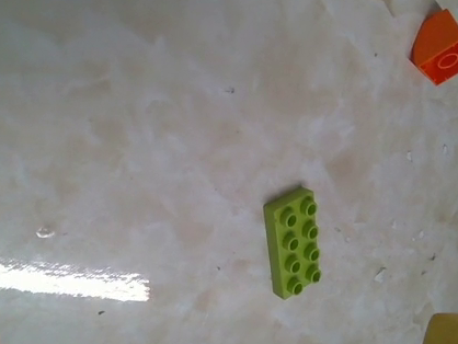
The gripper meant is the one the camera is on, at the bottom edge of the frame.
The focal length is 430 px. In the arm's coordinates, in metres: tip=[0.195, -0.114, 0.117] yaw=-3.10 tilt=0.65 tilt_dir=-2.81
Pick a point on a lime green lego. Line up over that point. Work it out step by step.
Lime green lego: pixel (290, 214)
Going straight down, the gripper lands at: (56, 197)
Error right in the picture ≈ 0.122 m
Error up in the picture ≈ -0.029 m
Picture right, in the arm's axes = (cos(yaw), sin(yaw)) = (cos(-3.10), sin(-3.10)) = (-0.999, -0.042)
Picture up, in the arm's axes = (-sin(yaw), cos(yaw)) = (0.042, -0.999)
Move = error right × picture right + error up × picture up = 0.122 × (-0.999, -0.042) + (-0.029) × (0.042, -0.999) = (-0.123, 0.024) m
Target = tip + move = (0.195, -0.114) + (-0.123, 0.024) = (0.072, -0.090) m
Length of the move = √((-0.123)² + 0.024²) = 0.125 m
Lined up to begin with (within 0.02 m)? 0.125 ≥ 0.02, so no
